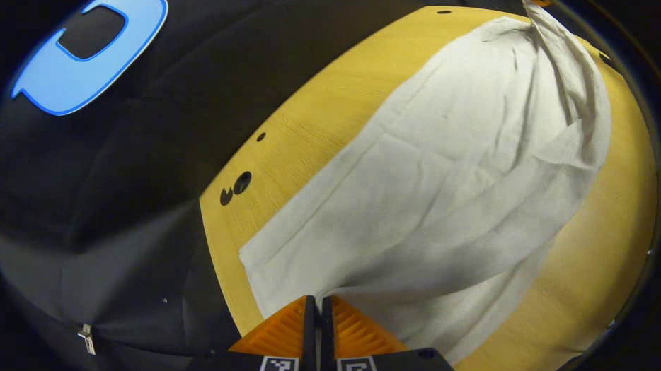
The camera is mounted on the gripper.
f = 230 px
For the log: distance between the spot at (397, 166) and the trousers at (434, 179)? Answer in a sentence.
It comes to 2.0 in.
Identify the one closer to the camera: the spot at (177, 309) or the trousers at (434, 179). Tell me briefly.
The trousers at (434, 179).
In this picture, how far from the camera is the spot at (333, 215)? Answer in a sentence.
I'd say 10.2 in.
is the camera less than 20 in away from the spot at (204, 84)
Yes
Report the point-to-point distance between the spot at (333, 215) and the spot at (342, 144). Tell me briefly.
Straight line: 4.8 in.
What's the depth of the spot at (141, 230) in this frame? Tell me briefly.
Depth: 15.0 in.
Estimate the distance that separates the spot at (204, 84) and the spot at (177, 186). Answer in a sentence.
I get 10.2 in.
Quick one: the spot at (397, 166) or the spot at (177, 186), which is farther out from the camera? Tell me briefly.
Farther: the spot at (177, 186)
